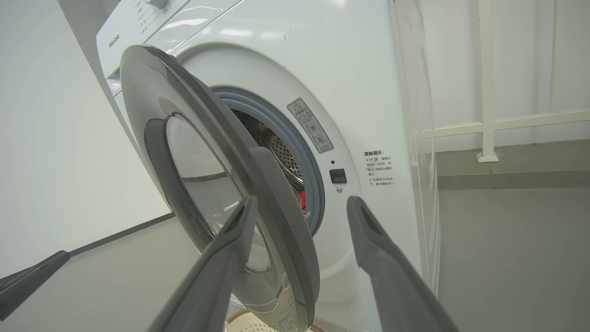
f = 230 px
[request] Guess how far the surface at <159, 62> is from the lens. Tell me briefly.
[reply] Around 19.2 cm.
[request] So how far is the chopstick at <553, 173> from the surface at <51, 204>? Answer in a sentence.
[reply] I don't see any chopstick in this image.
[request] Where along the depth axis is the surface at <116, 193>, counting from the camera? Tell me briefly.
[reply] Looks like 127.6 cm.
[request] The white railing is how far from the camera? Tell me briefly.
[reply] Roughly 77.5 cm from the viewpoint.
